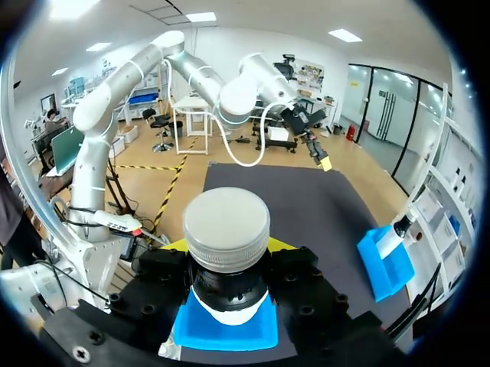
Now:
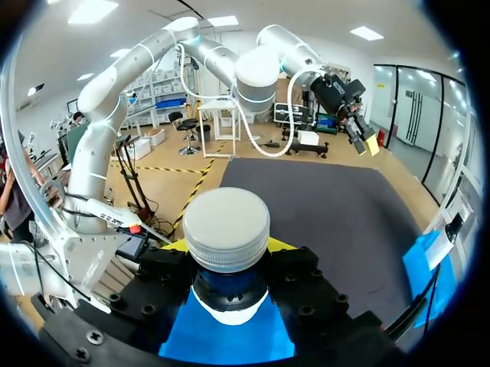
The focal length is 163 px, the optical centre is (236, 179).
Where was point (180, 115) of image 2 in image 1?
[153, 112]
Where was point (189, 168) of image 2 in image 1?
[163, 165]
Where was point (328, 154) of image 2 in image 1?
[297, 150]
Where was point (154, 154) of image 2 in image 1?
[128, 151]
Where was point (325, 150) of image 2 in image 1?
[294, 145]
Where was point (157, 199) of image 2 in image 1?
[137, 198]
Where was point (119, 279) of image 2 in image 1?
[123, 278]
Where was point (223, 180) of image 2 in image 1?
[206, 181]
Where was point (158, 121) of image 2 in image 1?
[131, 117]
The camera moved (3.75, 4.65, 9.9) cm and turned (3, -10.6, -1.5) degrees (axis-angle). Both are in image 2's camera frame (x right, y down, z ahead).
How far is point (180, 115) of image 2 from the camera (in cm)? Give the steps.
Match in image 1: (153, 112)
Lens distortion: too large to triangulate
Estimated depth ≈ 227.3 cm
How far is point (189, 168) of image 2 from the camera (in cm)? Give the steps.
Match in image 1: (163, 165)
Lens distortion: too large to triangulate
Estimated depth ≈ 200.8 cm
